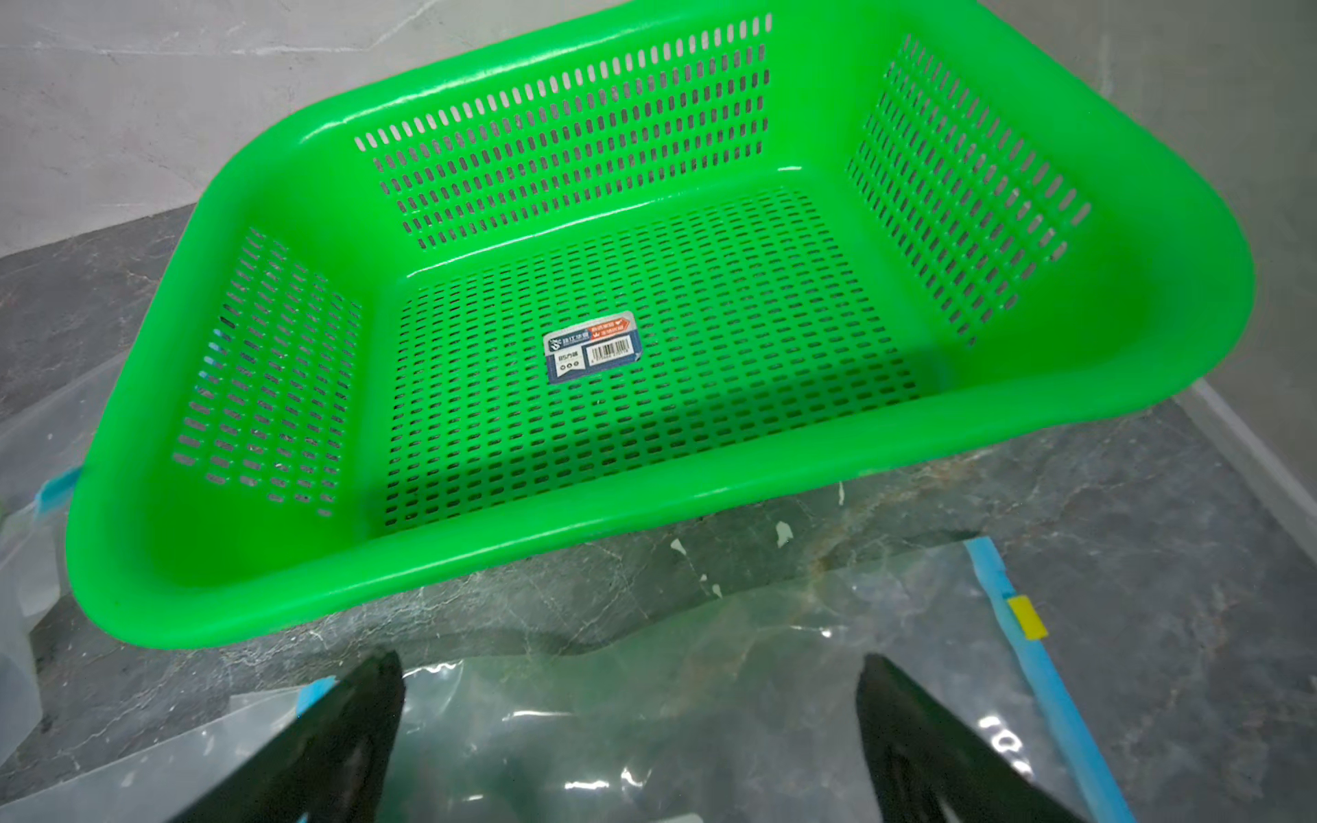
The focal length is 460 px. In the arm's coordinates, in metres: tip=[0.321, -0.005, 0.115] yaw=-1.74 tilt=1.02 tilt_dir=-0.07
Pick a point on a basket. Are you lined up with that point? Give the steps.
Basket: pixel (871, 255)
Where the gripper would land if it went straight down: (678, 694)
Error right in the image ≈ 0.117 m
Error up in the image ≈ 0.198 m
Image right, in the arm's axes = (cos(yaw), sin(yaw)) = (cos(-1.74), sin(-1.74)) = (-0.168, -0.986)
Image up, in the arm's axes = (-sin(yaw), cos(yaw)) = (0.986, -0.168)
Move = error right × image right + error up × image up = 0.117 × (-0.168, -0.986) + 0.198 × (0.986, -0.168) = (0.176, -0.149) m
Goal = tip + move = (0.321, -0.005) + (0.176, -0.149) = (0.497, -0.154) m
Distance to move = √(0.176² + (-0.149)²) = 0.231 m
Lined up (within 0.02 m)? 0.231 ≥ 0.02, so no
